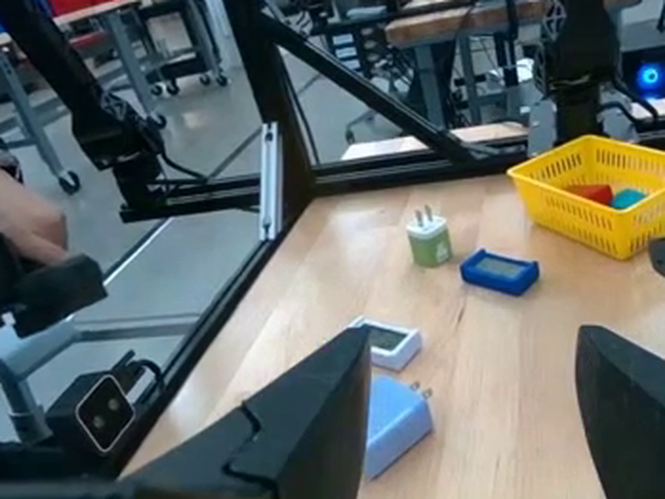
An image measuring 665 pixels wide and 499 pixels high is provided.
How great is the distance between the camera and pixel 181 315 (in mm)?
2439

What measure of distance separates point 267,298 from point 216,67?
4.965m

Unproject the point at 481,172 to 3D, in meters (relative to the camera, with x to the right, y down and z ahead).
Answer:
(0.186, -0.096, 0.750)

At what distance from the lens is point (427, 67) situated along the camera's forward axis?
2.107 meters

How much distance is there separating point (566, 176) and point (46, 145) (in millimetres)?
3918

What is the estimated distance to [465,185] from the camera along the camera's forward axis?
0.745 m

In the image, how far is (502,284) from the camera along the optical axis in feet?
1.694

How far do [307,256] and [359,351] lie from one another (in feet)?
1.976

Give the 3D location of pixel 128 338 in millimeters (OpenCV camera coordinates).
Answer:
(-734, 325, 2397)

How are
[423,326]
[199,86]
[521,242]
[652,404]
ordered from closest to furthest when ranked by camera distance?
[652,404]
[423,326]
[521,242]
[199,86]

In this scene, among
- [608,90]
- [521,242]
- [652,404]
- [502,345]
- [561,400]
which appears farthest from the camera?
[608,90]

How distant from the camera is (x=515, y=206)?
2.152 ft

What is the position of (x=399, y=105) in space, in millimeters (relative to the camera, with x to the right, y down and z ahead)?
(82, -173, 740)

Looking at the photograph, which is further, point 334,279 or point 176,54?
point 176,54

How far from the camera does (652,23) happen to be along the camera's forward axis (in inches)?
102.65

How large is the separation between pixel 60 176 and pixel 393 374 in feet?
12.929

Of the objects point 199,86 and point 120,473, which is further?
point 199,86

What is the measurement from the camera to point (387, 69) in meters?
2.220

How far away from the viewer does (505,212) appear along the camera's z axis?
2.129ft

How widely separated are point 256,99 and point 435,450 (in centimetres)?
53.0

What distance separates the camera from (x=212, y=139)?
12.622 feet

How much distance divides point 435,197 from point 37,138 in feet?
12.367

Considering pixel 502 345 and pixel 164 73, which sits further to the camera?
pixel 164 73
